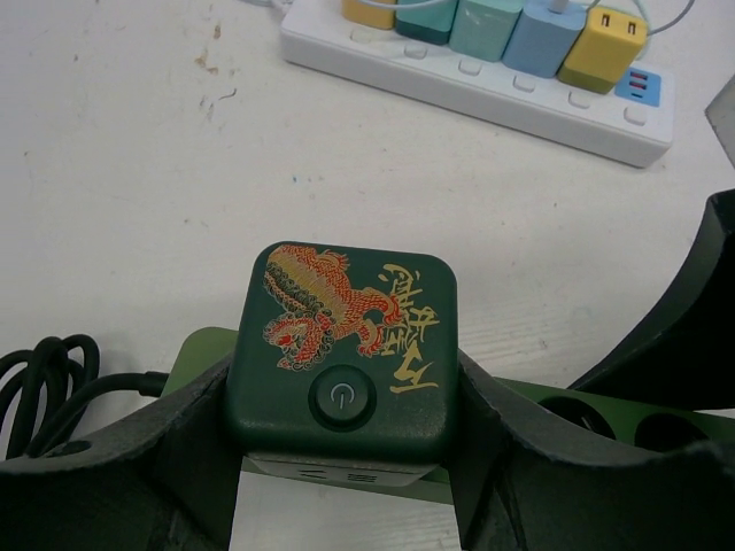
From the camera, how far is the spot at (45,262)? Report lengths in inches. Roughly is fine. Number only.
11
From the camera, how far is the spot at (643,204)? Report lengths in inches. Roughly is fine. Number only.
13
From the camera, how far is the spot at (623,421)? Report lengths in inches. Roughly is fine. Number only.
7
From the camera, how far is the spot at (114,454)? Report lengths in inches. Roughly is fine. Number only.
3
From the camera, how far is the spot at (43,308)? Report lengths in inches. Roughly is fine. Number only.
10
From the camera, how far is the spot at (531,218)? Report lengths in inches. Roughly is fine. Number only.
12
